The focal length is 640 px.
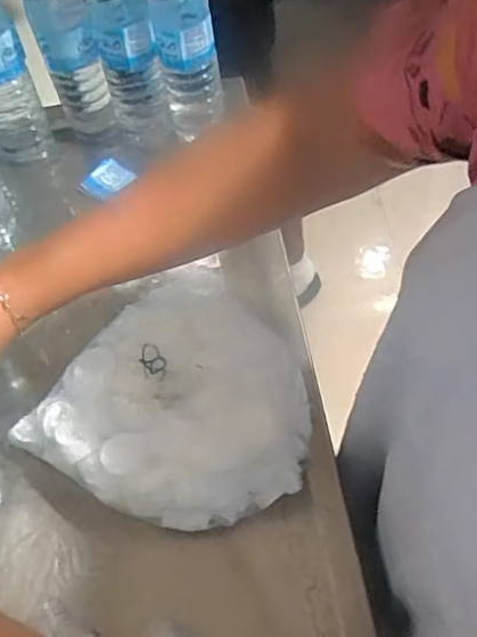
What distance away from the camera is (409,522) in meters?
0.379

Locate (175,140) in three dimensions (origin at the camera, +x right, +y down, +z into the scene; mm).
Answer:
(-73, -208, 760)

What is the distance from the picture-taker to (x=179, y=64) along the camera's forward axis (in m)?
0.655

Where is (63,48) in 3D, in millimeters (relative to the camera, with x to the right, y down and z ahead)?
(-177, -273, 662)

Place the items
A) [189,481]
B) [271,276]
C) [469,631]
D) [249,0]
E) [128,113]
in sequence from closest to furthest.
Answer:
1. [469,631]
2. [189,481]
3. [271,276]
4. [128,113]
5. [249,0]

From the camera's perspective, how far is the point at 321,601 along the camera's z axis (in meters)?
0.471

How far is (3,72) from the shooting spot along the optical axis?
661 mm

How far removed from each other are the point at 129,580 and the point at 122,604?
0.060 feet

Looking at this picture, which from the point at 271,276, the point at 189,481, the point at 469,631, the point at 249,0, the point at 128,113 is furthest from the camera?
the point at 249,0

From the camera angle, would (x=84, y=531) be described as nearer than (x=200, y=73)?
Yes

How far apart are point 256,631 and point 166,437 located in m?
0.153

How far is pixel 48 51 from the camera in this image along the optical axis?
2.157 feet

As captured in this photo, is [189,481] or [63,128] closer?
[189,481]

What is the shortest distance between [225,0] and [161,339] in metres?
0.902

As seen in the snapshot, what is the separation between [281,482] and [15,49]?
500 millimetres

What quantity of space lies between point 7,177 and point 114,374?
332 mm

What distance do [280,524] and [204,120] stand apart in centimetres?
44.3

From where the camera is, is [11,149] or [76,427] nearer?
[76,427]

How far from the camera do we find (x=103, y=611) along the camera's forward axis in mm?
472

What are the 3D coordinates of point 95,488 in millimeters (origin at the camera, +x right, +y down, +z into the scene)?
(-108, 128, 489)

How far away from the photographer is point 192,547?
20.09 inches

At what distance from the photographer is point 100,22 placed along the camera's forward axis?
0.668m

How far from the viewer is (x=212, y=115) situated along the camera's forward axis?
71.9cm
